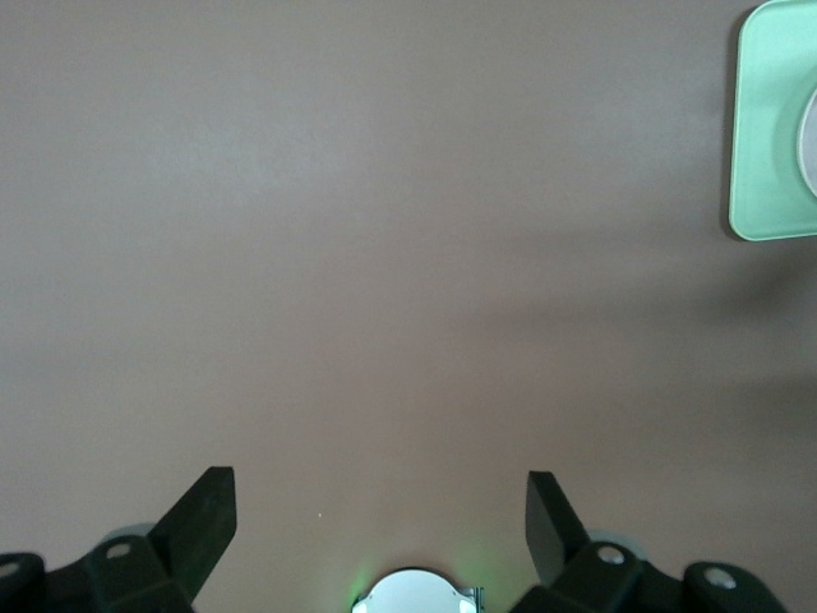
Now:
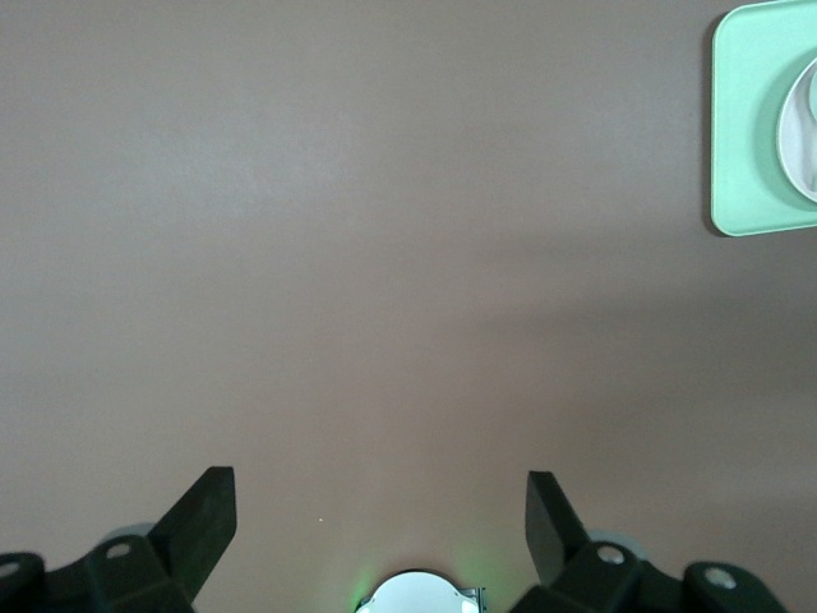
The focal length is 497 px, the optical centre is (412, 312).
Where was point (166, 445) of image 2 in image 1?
[166, 436]
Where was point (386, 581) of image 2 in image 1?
[383, 578]
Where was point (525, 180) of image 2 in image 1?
[538, 177]
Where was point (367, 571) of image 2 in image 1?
[364, 568]
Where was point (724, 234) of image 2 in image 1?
[741, 238]
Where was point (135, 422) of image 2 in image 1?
[135, 412]
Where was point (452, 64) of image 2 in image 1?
[467, 55]
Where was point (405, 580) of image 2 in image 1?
[402, 578]
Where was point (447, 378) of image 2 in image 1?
[452, 377]
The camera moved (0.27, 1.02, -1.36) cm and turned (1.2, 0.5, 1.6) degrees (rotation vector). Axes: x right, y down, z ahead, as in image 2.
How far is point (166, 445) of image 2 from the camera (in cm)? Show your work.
Match in image 1: (166, 436)
Lens distortion: small
With the camera's turn undone = (166, 436) rotated by (-1.2, -0.5, -1.6) degrees = (163, 455)
Parallax in y = 455 - 445 = 10 px
Pixels from centre = 455 - 312 = 143 px
Depth = (focal length × move down - pixels from centre × move ahead) / parallax = (497 × 1.02 - 143 × (-1.36)) / 10 = (506.94 - (-194.48)) / 10 = 701.42 / 10 = 70.1 cm
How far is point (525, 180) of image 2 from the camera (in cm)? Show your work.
Match in image 1: (538, 177)
Lens distortion: small
With the camera's turn undone = (538, 177) rotated by (-1.2, -0.5, -1.6) degrees = (529, 185)
Parallax in y = 185 - 180 = 5 px, too small to triangulate
Depth ≈ 61.9 cm
